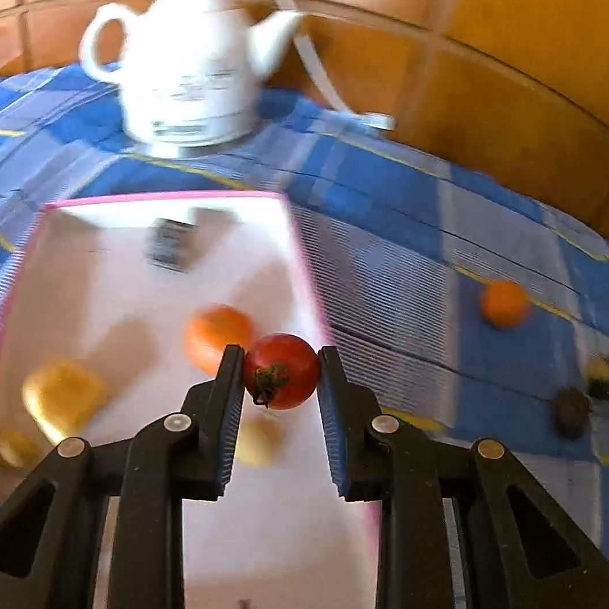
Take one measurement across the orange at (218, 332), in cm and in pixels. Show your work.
Physical span ≈ 3.8 cm
Endpoints: (187, 357), (244, 313)
Apparent span = √((244 - 187)² + (357 - 313)²) = 72 px
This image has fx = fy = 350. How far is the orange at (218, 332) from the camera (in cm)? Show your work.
Distance = focal length · physical span / apparent span = 350 · 3.8 / 72 = 18.5 cm
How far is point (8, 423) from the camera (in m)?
0.138
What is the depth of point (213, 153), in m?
0.352
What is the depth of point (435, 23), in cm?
34.2
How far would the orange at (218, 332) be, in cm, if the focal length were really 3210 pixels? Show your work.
Distance = focal length · physical span / apparent span = 3210 · 3.8 / 72 = 169.4 cm
